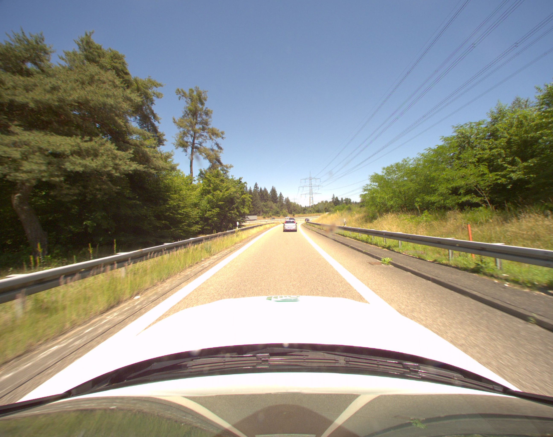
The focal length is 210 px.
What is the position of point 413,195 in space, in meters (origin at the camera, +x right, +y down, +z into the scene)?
(12.81, -2.03, 19.96)

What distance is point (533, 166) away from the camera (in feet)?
37.0

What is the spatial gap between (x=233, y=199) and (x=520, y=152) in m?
23.6

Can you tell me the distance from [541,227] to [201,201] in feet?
69.7

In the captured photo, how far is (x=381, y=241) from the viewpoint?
10.2 metres

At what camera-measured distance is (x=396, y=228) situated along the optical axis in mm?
13948

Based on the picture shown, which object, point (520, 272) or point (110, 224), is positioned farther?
point (110, 224)

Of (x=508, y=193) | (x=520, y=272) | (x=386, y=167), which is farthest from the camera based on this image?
(x=386, y=167)

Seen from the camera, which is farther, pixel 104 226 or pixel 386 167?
pixel 386 167

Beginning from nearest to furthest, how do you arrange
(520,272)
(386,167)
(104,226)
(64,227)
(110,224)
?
(520,272) < (64,227) < (110,224) < (104,226) < (386,167)

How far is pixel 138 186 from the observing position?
13075mm

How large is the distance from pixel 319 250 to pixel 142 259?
23.6 feet

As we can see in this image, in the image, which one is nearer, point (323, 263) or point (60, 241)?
point (323, 263)

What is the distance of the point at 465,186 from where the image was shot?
13.4 meters

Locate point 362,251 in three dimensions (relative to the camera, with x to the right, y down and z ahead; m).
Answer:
(3.67, 1.52, 9.28)

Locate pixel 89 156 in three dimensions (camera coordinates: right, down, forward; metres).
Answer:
(-6.30, -1.99, 6.82)

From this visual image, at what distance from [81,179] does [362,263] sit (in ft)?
37.4

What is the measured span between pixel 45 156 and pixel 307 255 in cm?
902

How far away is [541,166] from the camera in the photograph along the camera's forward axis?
10877 mm

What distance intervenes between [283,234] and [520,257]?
1754 cm

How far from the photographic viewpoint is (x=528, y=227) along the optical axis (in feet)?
24.2

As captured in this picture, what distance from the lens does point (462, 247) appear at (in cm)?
530

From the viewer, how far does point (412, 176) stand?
64.3 ft
